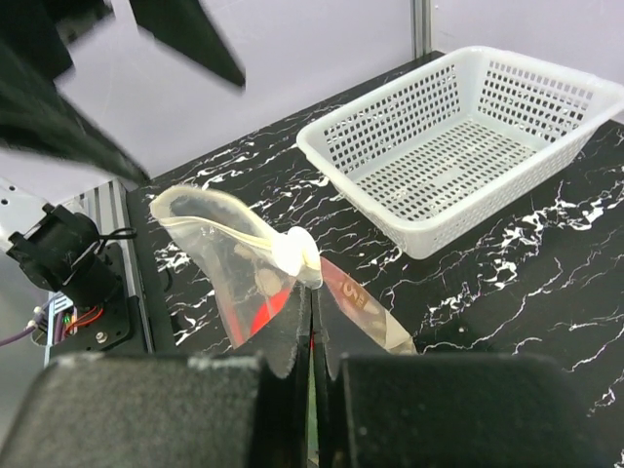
Looking through the camera, point (429, 268) is about 0.461 m away.
Given point (35, 46) and point (27, 260), the farther one from the lens is point (27, 260).
The estimated depth of point (52, 170) from the camera is 0.708 m.
From where the picture was taken, point (277, 334) is about 0.090 m away.
The picture puts point (327, 216) at a depth of 0.560 m.
The estimated depth of point (544, 260) from the camera is 0.434 m.
Measured point to point, point (27, 260) and point (35, 46) are 0.337 m apart.
The distance from point (52, 170) to point (429, 268) is 0.698 m.
